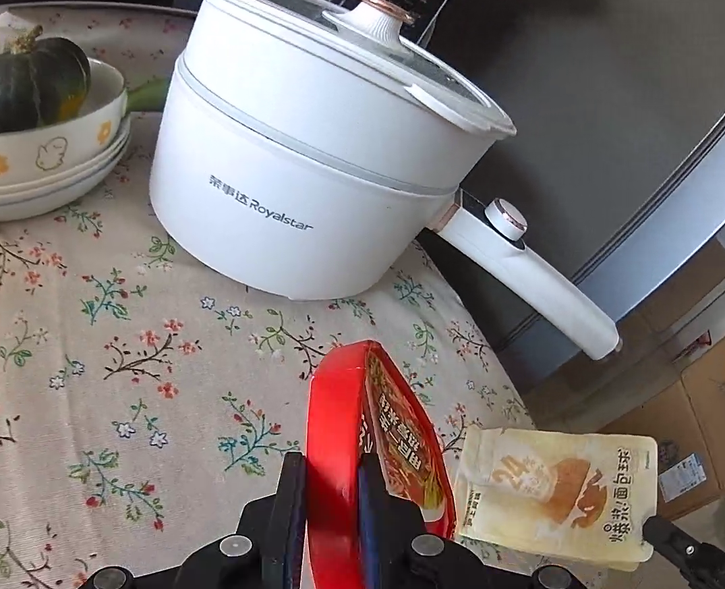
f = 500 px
is the spot at pixel [379, 500] nearer to camera compared to the spot at pixel [340, 364]

yes

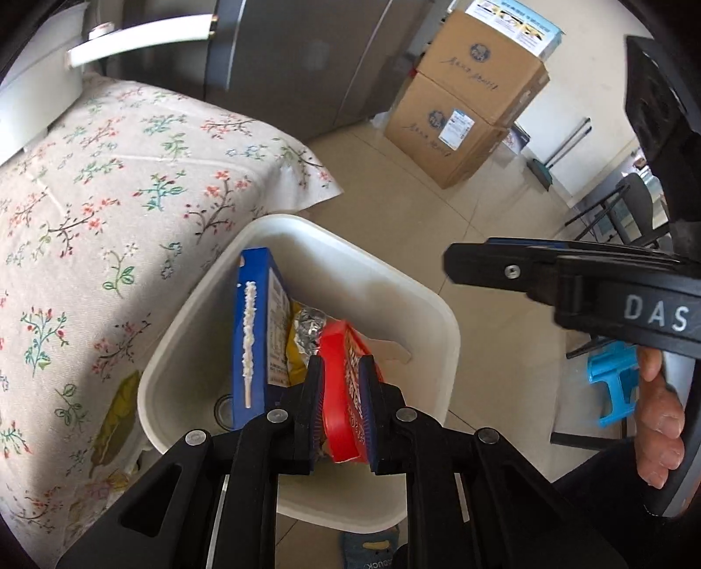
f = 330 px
is the spot at pixel [551, 145] nearer to camera compared to the spot at pixel [175, 201]

no

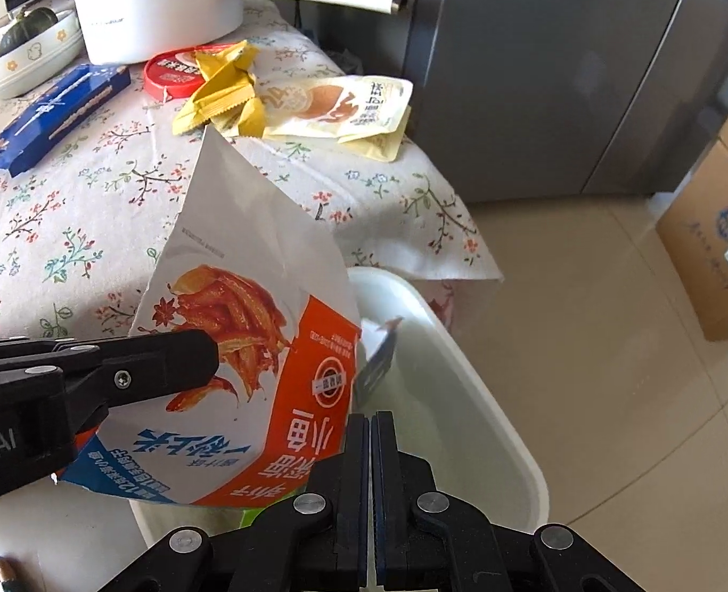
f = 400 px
is the spot at pixel [340, 331] nearer to camera compared to the spot at pixel [668, 222]

yes

